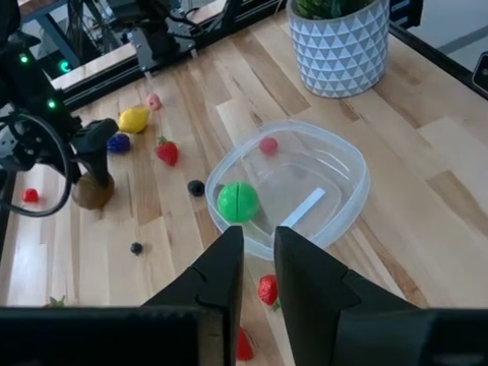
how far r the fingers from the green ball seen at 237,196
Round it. 27 cm
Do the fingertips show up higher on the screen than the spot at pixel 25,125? no
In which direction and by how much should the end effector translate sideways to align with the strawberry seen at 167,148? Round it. left by 11 cm
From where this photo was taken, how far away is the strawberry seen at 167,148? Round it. 50 cm
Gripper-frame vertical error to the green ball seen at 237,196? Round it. down by 8 cm
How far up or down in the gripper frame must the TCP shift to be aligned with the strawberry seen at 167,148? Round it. down by 6 cm
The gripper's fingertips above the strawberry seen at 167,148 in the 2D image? no
